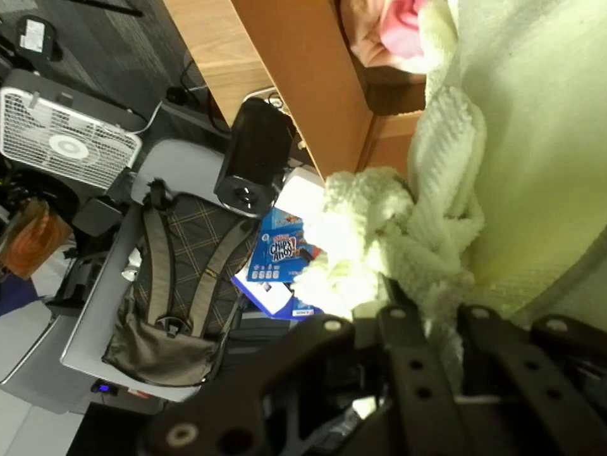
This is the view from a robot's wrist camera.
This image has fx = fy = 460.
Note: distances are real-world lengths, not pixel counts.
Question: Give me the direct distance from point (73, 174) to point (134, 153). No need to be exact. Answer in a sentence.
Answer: The distance is about 0.4 m.

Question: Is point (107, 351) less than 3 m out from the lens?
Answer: yes

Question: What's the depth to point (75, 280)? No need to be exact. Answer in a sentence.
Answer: The camera is 2.1 m from point (75, 280).

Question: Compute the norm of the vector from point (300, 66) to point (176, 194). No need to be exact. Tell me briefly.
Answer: Around 1.1 m.

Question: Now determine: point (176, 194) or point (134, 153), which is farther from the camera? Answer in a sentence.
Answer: I'd go with point (134, 153).

